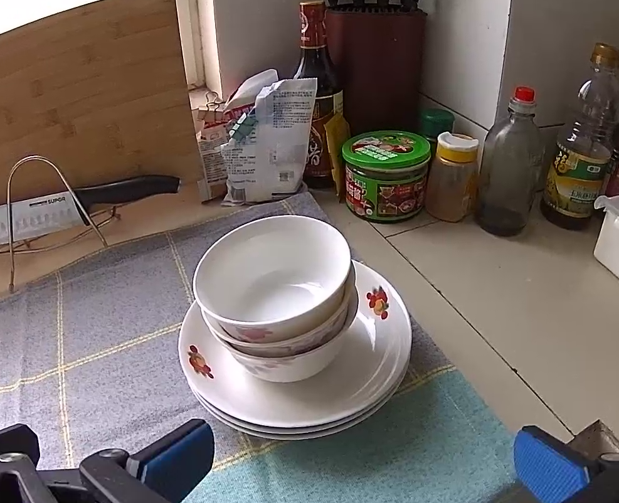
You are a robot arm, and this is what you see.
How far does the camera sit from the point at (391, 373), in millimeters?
327 millimeters

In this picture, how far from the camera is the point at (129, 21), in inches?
19.0 inches

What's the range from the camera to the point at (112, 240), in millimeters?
564 millimeters

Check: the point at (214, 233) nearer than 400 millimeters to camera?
no

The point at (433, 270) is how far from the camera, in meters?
0.473 meters

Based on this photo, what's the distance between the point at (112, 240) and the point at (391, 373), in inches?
16.0 inches

